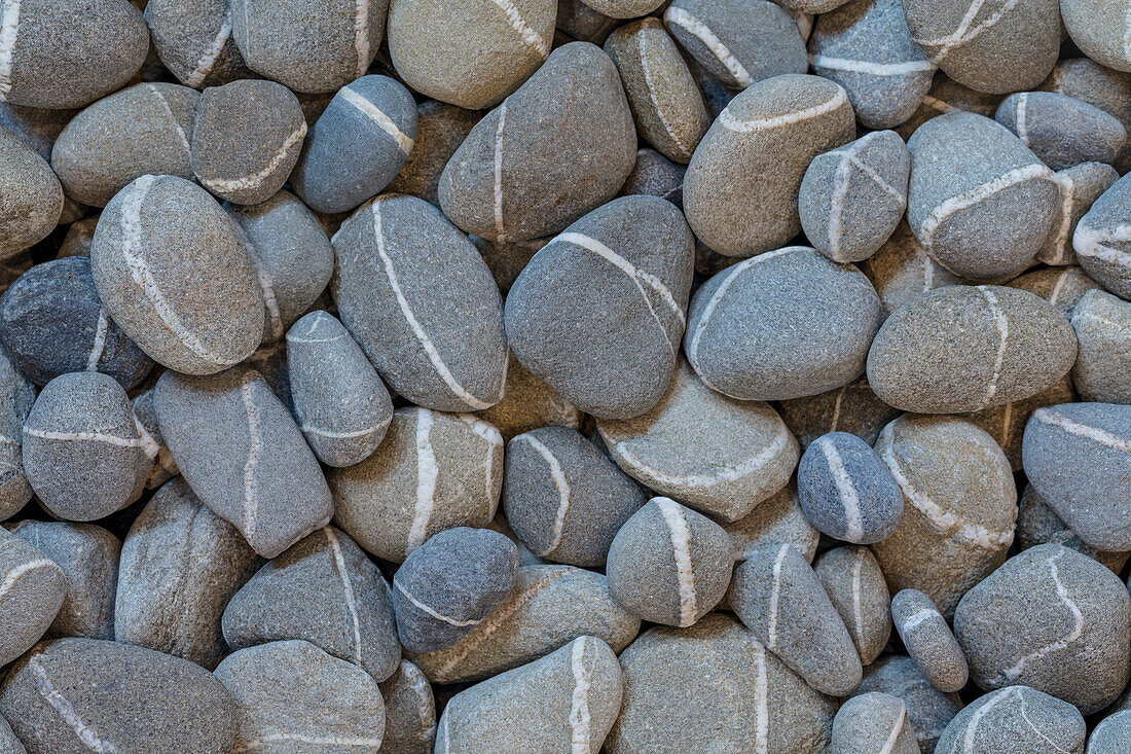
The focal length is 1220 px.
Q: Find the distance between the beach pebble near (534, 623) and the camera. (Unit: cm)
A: Around 43.0 centimeters
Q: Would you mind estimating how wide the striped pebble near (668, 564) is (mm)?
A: Around 44 millimeters
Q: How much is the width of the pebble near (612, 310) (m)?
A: Around 0.059 meters
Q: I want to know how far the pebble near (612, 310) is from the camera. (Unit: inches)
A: Around 16.6 inches
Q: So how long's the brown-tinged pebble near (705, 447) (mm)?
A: Around 71 millimeters
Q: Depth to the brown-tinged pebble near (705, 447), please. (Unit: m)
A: Around 0.434 meters
